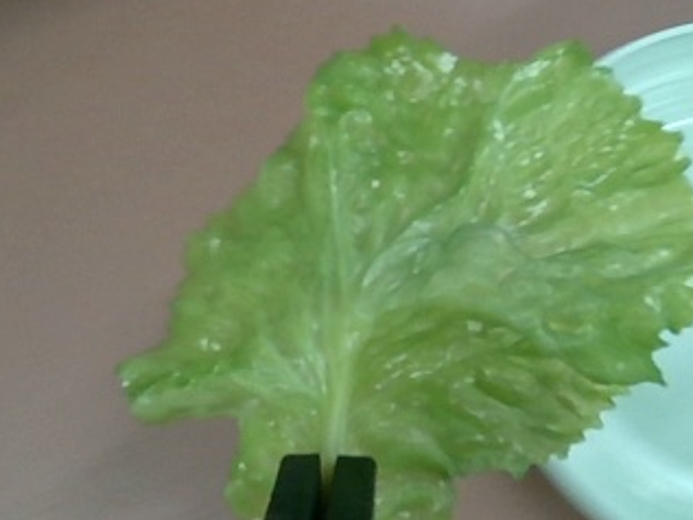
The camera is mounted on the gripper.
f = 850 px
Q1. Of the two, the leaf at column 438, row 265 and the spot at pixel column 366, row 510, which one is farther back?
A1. The leaf at column 438, row 265 is farther.

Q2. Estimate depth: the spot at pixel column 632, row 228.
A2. It's roughly 6.8in from the lens.

